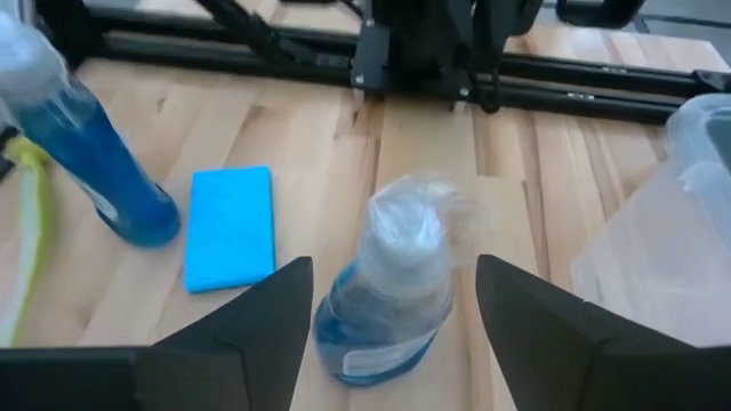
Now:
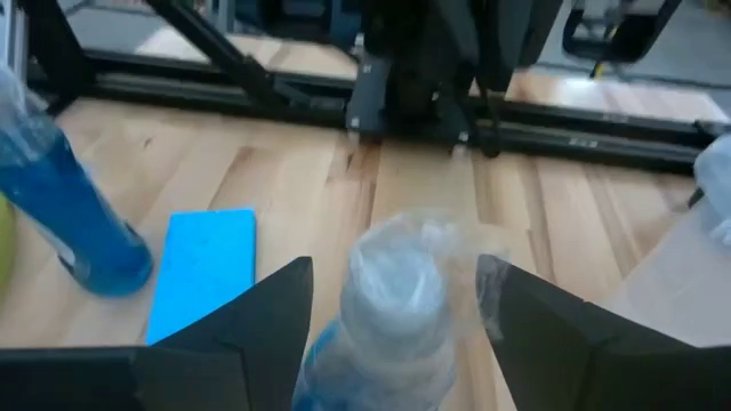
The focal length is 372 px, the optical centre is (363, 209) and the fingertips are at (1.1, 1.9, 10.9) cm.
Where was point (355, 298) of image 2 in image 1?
[372, 239]
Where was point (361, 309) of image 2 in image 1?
[376, 247]
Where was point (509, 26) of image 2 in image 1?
[501, 4]
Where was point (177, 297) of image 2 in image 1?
[206, 247]
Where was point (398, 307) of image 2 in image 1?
[406, 245]
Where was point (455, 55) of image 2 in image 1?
[453, 37]
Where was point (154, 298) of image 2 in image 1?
[185, 250]
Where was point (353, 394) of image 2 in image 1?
[371, 315]
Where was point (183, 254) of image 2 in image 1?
[207, 209]
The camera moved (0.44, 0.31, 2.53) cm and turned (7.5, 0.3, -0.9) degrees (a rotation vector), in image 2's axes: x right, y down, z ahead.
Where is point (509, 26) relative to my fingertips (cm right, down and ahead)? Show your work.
Match in image 1: (501, 4)
Lens distortion: small
With the camera's turn undone = (501, 4) rotated by (-7.5, -0.3, 0.9) degrees = (493, 66)
Parallax in y = 66 - 26 = 40 px
Pixels from centre = 66 - 209 = -143 px
Depth = (focal length * move down - pixels from centre * move ahead) / parallax = (372 * 0.31 - (-143) * 2.53) / 40 = (115.32 - (-361.79)) / 40 = 477.11 / 40 = 11.9 cm
Right of the camera = (x - centre x) * depth / focal length = (509 - 363) * 11.9 / 372 = 4.7 cm
Down from the camera = (y - centre y) * depth / focal length = (26 - 209) * 11.9 / 372 = -5.9 cm
Offset = (right, down, depth) - fingertips = (4.7, -5.9, 11.9) - (1.1, 1.9, 10.9) = (3.6, -7.8, 1.0) cm
Between the fingers? no
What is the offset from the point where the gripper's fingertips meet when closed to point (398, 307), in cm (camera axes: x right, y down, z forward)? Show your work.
Match in image 1: (406, 245)
Lens distortion: small, but the shift is too small to rely on once the turn is undone
Depth by eye ≈ 8.8 cm
Right of the camera = (x - centre x) * depth / focal length = (398 - 363) * 8.8 / 372 = 0.8 cm
Down from the camera = (y - centre y) * depth / focal length = (307 - 209) * 8.8 / 372 = 2.3 cm
Offset = (right, down, depth) - fingertips = (0.8, 2.3, 8.8) - (1.1, 1.9, 10.9) = (-0.3, 0.4, -2.1) cm
Between the fingers? yes
